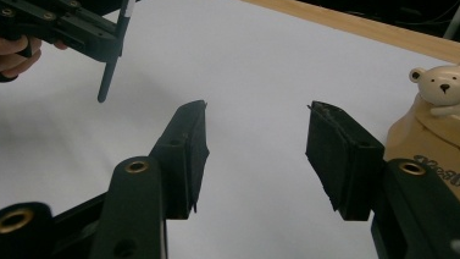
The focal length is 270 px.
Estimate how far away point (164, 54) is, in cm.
40.7
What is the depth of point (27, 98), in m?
0.353
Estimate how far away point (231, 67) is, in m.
0.365
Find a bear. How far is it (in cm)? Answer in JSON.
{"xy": [445, 83], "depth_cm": 15.9}
